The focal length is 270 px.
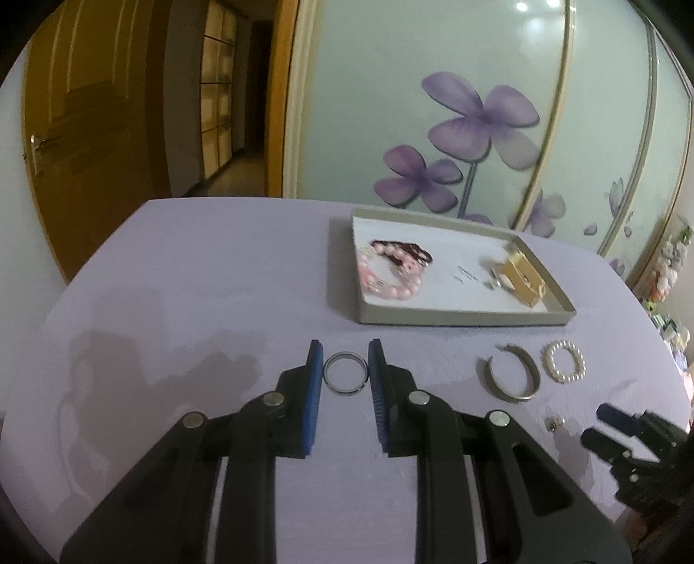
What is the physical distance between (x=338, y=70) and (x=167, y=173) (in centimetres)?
147.2

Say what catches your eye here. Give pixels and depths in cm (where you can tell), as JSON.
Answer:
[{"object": "shallow grey tray", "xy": [464, 319], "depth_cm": 24.0}, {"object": "thin metal ring", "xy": [345, 391]}, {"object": "pink bead bracelet", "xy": [391, 284]}]

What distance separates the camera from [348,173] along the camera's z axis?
718mm

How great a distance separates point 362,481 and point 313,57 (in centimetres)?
78.6

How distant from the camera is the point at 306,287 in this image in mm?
268

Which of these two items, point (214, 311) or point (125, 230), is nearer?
point (214, 311)

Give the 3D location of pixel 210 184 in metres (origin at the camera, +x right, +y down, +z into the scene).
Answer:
(-1.421, -1.040, 2.393)

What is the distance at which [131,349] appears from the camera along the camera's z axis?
0.175 meters

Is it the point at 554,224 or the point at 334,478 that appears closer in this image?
the point at 334,478

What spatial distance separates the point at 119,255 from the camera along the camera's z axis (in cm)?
26.5

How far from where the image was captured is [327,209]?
1.345ft

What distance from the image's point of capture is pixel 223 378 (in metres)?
0.180

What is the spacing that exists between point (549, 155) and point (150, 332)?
1095mm

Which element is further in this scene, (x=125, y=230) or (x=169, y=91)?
(x=169, y=91)

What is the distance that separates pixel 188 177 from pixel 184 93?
0.756 meters

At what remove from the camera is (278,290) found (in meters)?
0.259

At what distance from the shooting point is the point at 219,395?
16.8cm

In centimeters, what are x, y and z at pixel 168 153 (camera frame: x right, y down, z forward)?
(-127.4, -92.9, 142.6)
